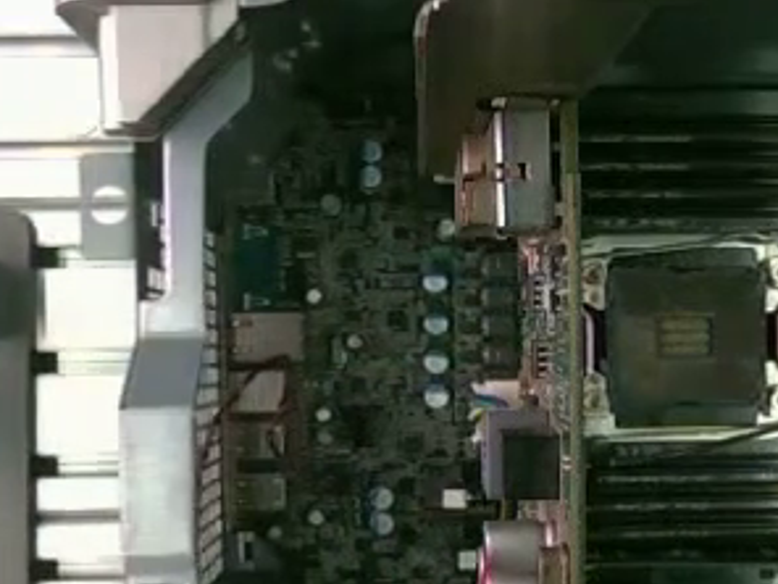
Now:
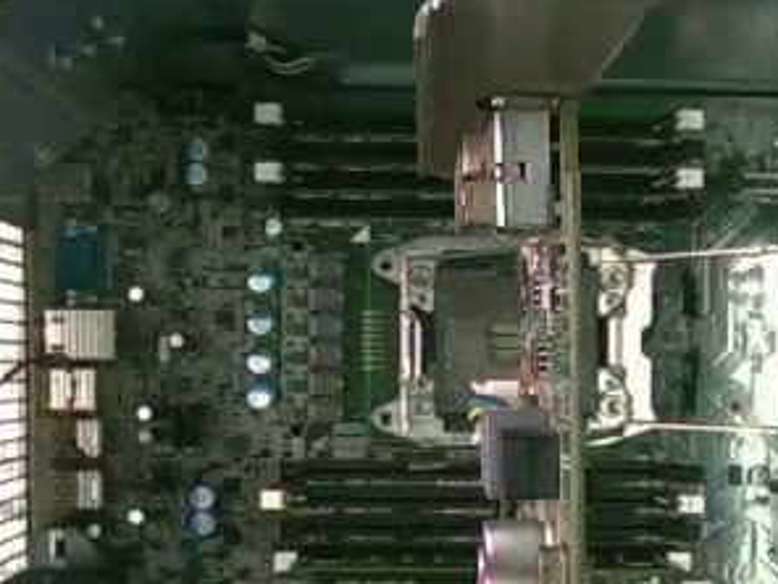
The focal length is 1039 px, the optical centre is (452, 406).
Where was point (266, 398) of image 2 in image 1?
[443, 398]
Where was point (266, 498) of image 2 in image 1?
[448, 497]
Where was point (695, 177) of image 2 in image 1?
out of view
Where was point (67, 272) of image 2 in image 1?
[243, 275]
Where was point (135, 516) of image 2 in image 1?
[315, 518]
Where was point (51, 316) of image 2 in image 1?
[239, 320]
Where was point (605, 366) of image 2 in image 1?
[773, 360]
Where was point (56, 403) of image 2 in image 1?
[242, 406]
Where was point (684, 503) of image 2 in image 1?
out of view
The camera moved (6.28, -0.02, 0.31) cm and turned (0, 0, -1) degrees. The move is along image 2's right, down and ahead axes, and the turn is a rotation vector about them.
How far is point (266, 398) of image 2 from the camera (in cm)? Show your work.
In image 1: (443, 398)
Lens distortion: small
Corrected for the turn = (443, 398) rotated by (0, 0, 1) degrees = (443, 398)
Shift in x = 443 − 266 = 177 px
Pixels from centre = 443 − 452 = -9 px
Depth = (focal length × move right − pixels from centre × move ahead) ÷ shift = (1039 × 6.28 − (-9) × 0.31) ÷ 177 = (6524.92 − (-2.79)) ÷ 177 = 6527.71 ÷ 177 = 36.9 cm
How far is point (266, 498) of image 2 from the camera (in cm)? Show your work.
In image 1: (448, 497)
Lens distortion: small
Corrected for the turn = (448, 497) rotated by (0, 0, 1) degrees = (446, 497)
Shift in x = 446 − 266 = 180 px
Pixels from centre = 446 − 452 = -6 px
Depth = (focal length × move right − pixels from centre × move ahead) ÷ shift = (1039 × 6.28 − (-6) × 0.31) ÷ 180 = (6524.92 − (-1.86)) ÷ 180 = 6526.78 ÷ 180 = 36.3 cm
